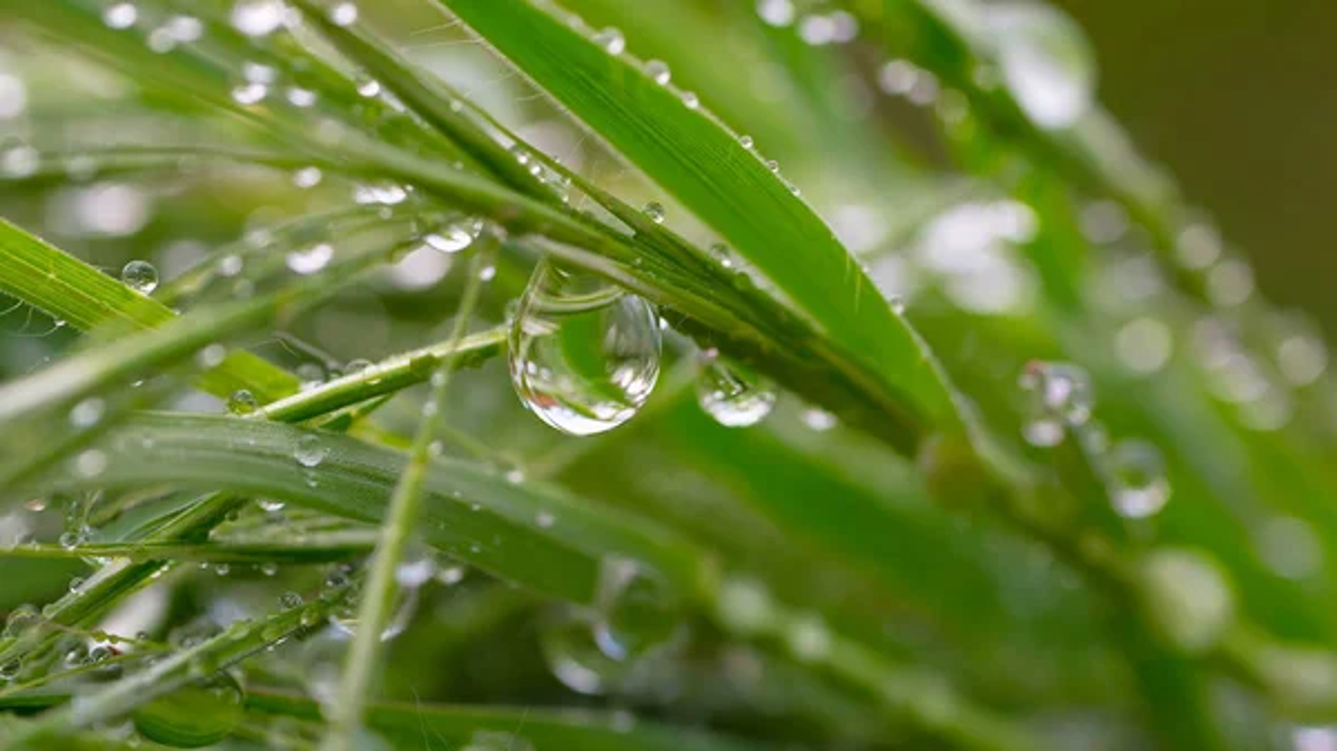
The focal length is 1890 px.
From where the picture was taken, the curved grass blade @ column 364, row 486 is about 2.1 inches away.
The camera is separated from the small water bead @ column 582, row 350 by 2.1 inches.
